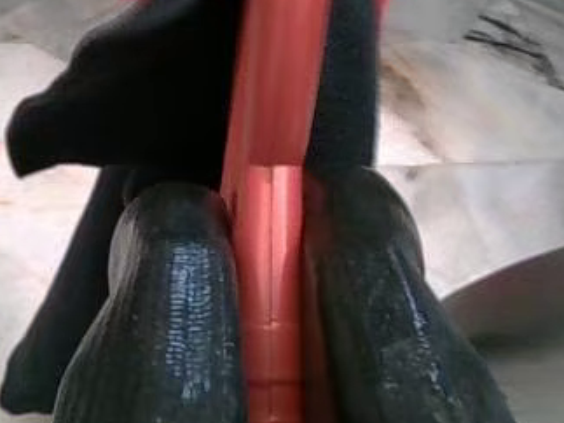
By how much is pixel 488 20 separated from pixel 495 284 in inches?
42.59

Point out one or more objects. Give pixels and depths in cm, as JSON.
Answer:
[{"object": "red bar", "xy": [285, 83], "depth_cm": 8.4}]

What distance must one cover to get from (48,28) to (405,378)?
42.20 inches

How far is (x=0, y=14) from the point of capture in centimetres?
101.6

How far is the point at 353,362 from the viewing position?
0.206 feet

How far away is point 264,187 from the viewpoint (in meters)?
0.084

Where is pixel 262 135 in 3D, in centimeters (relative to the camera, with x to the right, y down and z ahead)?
(-0.2, -0.9, 8.5)

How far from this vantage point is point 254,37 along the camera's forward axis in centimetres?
8.6

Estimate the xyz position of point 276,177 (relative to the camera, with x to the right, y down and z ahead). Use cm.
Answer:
(-0.1, -0.4, 8.4)

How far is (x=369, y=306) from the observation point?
0.217 ft

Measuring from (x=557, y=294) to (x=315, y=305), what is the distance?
1.165 ft

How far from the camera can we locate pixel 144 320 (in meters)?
0.062

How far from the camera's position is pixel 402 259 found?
2.83 inches

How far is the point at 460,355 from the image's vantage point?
6.4 cm

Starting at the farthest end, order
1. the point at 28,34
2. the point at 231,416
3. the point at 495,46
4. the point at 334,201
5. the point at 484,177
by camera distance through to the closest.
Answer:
the point at 495,46 → the point at 484,177 → the point at 28,34 → the point at 334,201 → the point at 231,416

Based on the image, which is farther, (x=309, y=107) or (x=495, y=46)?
(x=495, y=46)

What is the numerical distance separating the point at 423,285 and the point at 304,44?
33 mm
